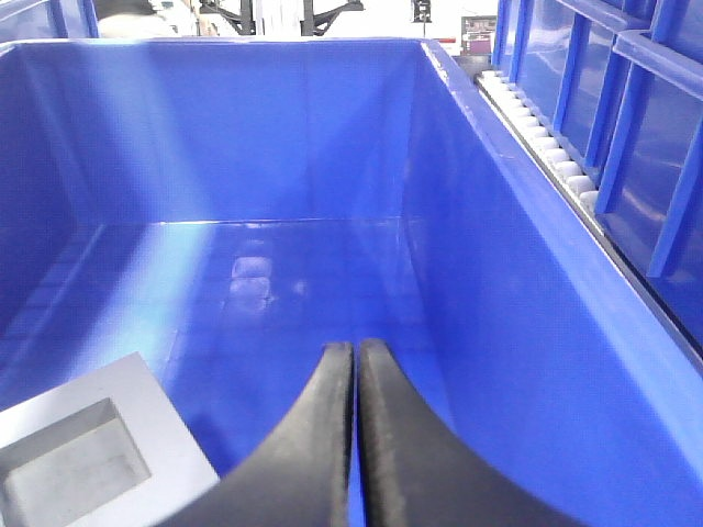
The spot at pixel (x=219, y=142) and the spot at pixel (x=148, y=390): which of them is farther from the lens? the spot at pixel (x=219, y=142)
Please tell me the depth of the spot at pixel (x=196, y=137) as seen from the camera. 0.486 meters
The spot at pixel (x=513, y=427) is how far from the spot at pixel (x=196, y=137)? 0.368 meters
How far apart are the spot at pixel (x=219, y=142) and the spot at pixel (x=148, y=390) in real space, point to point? 0.289 meters
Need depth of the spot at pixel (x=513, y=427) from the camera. 0.239 meters
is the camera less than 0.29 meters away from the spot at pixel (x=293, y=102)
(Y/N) N
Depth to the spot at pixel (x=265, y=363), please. 0.375 meters
